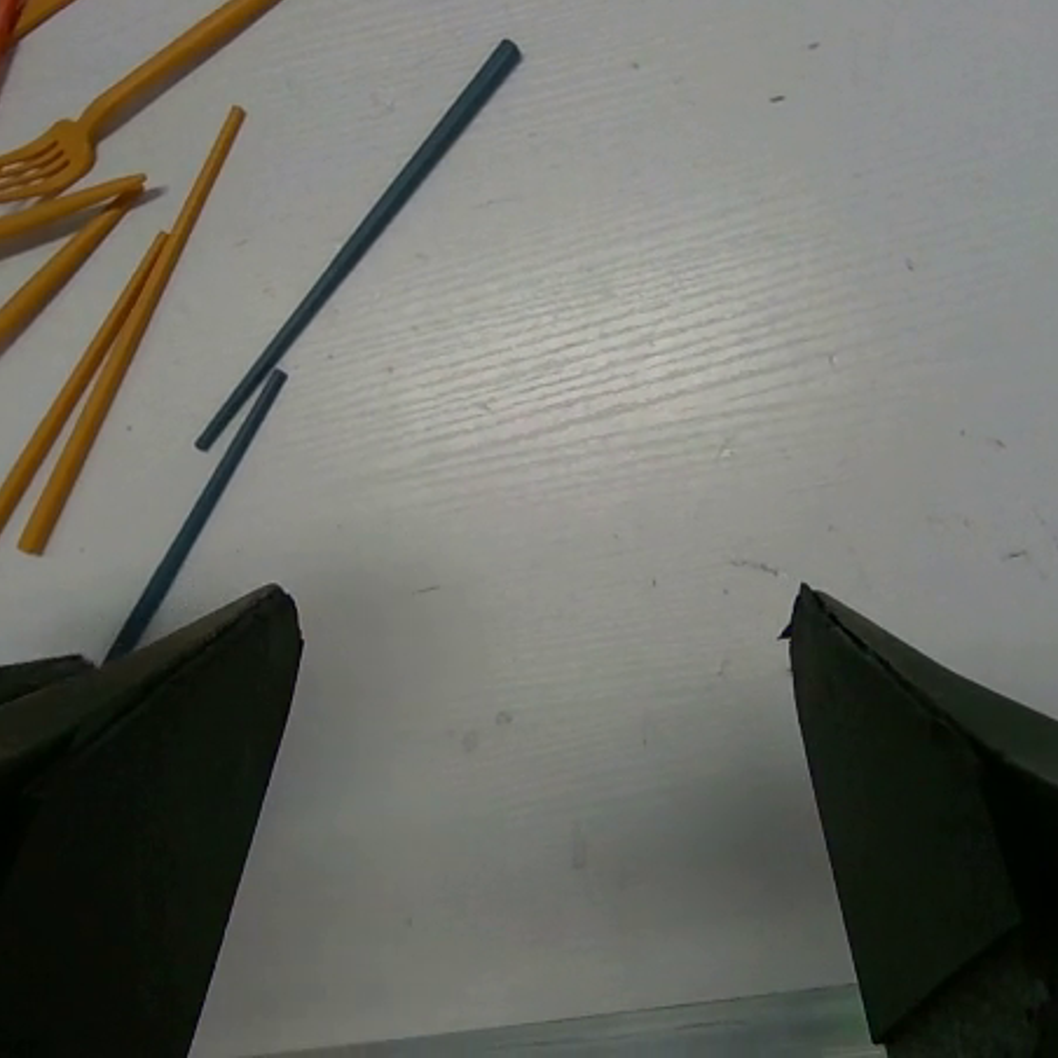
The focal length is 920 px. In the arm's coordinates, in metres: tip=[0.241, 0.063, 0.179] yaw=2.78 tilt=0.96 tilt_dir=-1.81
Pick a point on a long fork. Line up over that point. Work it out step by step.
Long fork: at (57, 157)
Going straight down, the gripper lands at: (648, 587)
Gap right in the image ~ -0.231 m
Gap up in the image ~ 0.164 m
Image right, in the arm's axes = (cos(yaw), sin(yaw)) = (cos(2.78), sin(2.78)) = (-0.935, 0.354)
Image up, in the arm's axes = (-sin(yaw), cos(yaw)) = (-0.354, -0.935)
Move = gap right * image right + gap up * image up = -0.231 * (-0.935, 0.354) + 0.164 * (-0.354, -0.935) = (0.158, -0.235) m
New position = tip + move = (0.241, 0.063) + (0.158, -0.235) = (0.399, -0.172) m
Distance to move = sqrt(0.158**2 + (-0.235)**2) = 0.283 m
Lined up already (within 0.02 m)? 0.283 >= 0.02, so no
